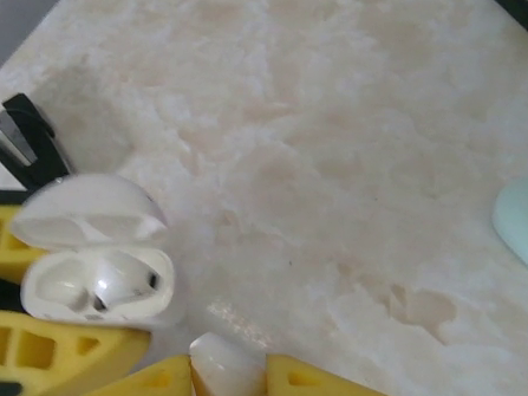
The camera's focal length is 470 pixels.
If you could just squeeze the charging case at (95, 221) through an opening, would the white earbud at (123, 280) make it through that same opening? yes
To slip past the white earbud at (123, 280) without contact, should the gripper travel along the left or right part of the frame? right
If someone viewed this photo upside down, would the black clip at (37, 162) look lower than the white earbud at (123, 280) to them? yes
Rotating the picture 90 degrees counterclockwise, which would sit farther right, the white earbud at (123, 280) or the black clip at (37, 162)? the white earbud
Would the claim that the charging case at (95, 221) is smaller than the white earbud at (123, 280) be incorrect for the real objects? yes
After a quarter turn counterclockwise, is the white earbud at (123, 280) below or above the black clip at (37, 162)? above
